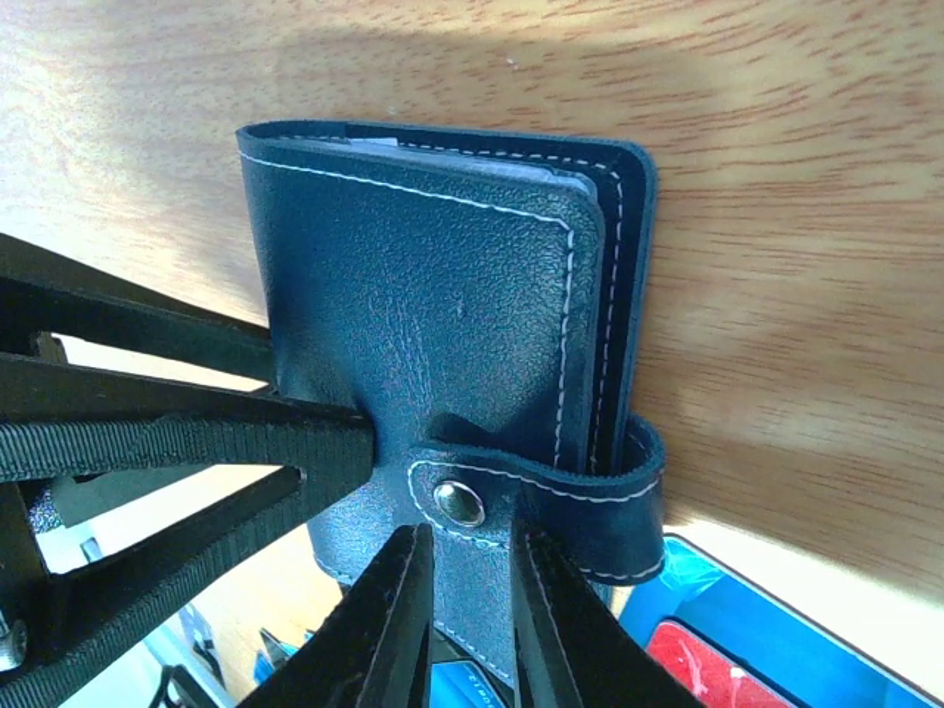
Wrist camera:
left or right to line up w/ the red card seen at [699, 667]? right
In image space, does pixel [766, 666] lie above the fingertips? no
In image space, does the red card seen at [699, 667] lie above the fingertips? no
